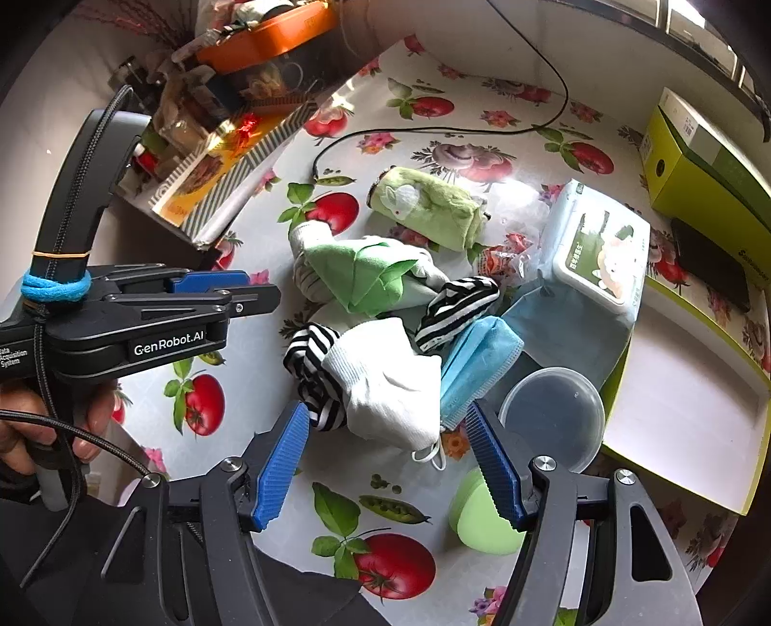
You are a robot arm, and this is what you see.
If the hand sits mid-frame, which side of it, right or left, has more room to spare because of the round plastic lid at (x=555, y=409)? -> left
Suppose the round plastic lid and a cup placed at the exact middle of the image trade positions. Which way does the round plastic lid travel, right or left? -> left
